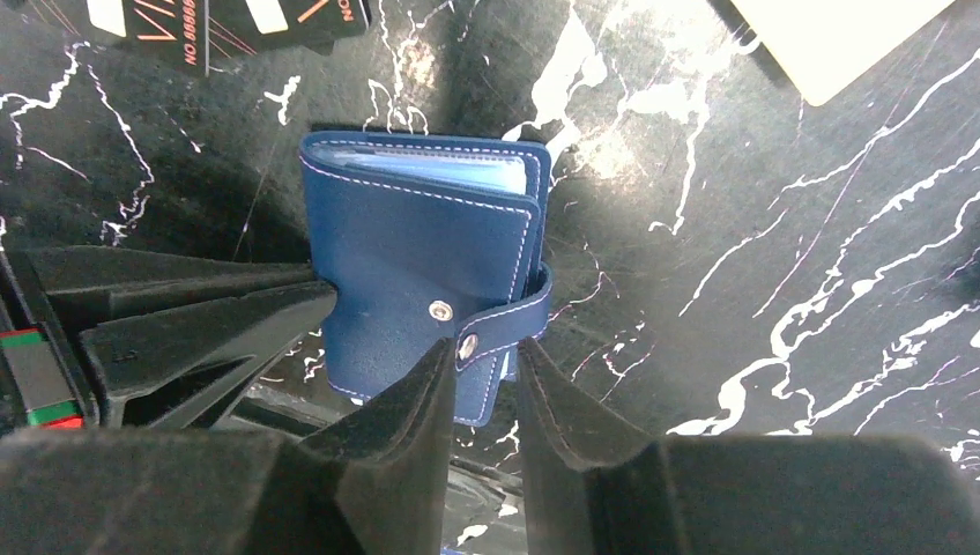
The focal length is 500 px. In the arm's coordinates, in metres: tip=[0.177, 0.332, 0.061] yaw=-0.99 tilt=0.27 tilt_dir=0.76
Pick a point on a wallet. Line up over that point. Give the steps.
Wallet: pixel (427, 202)
Where the gripper would land: (486, 314)
Offset right in the image ≈ -0.018 m
Offset up in the image ≈ 0.035 m
Image right, in the arm's axes = (cos(yaw), sin(yaw)) = (cos(-0.99), sin(-0.99)) = (0.549, -0.836)
Image up, in the arm's axes = (-sin(yaw), cos(yaw)) = (0.836, 0.549)
Move = offset right * image right + offset up * image up = -0.018 * (0.549, -0.836) + 0.035 * (0.836, 0.549) = (0.019, 0.034) m
New position = tip + move = (0.177, 0.332) + (0.019, 0.034) = (0.196, 0.366) m
Distance to move = sqrt(0.019^2 + 0.034^2) = 0.039 m
Lined up before moving (within 0.02 m)? 0.039 >= 0.02, so no
